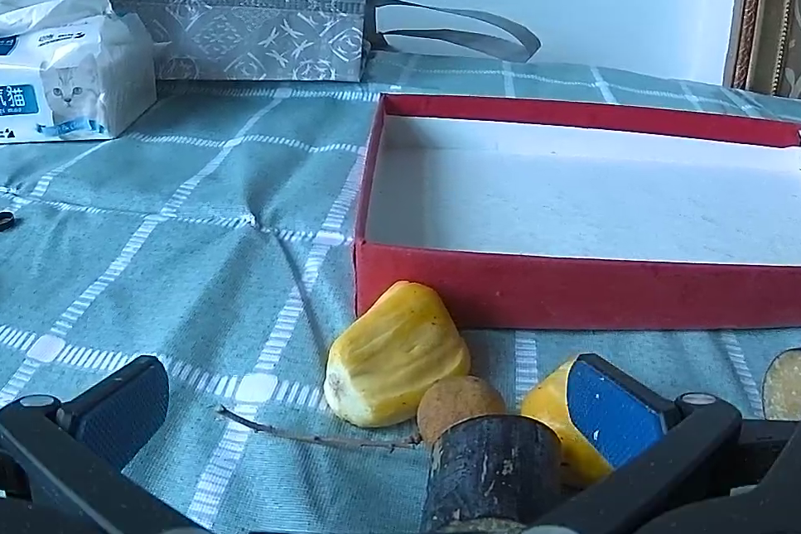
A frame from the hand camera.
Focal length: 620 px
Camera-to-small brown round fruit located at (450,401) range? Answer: 6.6 inches
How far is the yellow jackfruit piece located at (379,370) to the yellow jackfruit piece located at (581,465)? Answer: 2.6 inches
